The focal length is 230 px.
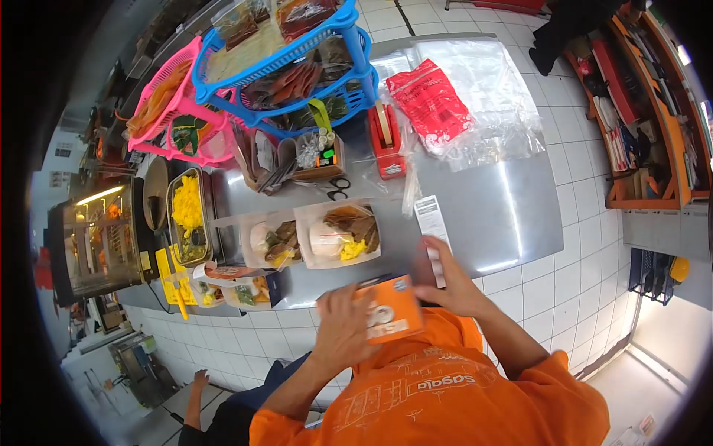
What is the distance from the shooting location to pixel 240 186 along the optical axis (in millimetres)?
599

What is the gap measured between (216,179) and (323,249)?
0.472 meters

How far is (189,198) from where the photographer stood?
536 mm

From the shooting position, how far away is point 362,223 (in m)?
0.512

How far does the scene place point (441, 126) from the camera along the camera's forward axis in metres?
0.470

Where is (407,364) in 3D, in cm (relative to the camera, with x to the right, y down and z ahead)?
(4.2, 23.8, 32.4)

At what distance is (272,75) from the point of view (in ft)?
1.123

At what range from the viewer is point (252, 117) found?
0.342 metres

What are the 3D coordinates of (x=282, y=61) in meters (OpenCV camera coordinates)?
(-0.129, -0.208, 0.223)

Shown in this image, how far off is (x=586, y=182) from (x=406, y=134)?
1.714m

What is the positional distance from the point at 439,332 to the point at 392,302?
0.593 ft

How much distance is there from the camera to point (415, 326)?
35.6 cm

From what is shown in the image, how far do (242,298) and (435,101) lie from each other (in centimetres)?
72.5

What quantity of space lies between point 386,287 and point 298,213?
0.888 feet

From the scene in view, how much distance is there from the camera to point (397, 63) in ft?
1.572

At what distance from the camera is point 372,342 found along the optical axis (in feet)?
1.150

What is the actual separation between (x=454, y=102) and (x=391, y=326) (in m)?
0.485

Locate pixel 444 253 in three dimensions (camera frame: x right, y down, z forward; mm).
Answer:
(104, 53, 369)
